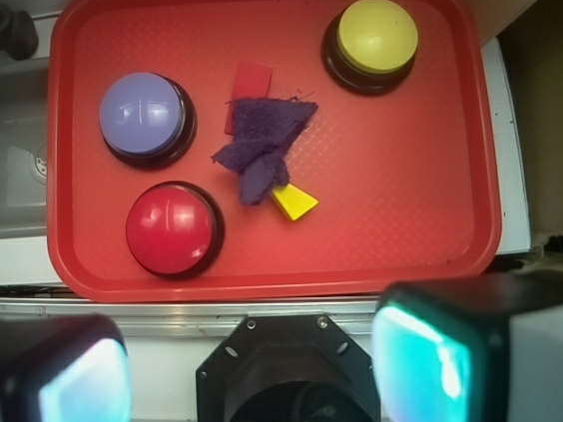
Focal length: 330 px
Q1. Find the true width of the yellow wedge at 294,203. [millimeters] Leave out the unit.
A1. 23

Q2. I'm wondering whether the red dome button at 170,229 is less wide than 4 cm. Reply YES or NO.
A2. NO.

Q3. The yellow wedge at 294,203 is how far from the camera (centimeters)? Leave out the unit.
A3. 26.9

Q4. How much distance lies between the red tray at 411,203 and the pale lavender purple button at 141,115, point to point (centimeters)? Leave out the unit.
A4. 25.2

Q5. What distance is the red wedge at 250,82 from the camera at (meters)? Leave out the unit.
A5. 0.287

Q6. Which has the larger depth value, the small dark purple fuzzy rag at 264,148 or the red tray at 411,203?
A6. red tray

